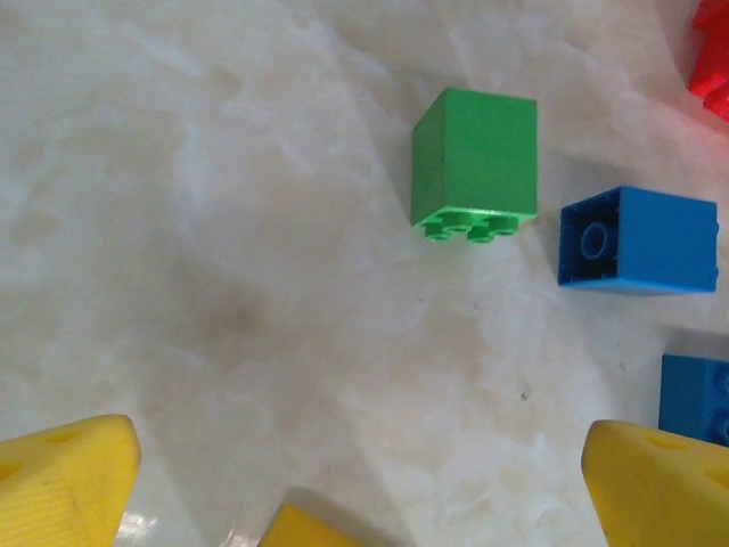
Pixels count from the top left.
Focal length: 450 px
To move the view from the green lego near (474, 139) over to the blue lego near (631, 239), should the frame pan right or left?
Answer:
right
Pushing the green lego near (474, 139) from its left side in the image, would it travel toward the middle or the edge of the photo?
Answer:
the edge
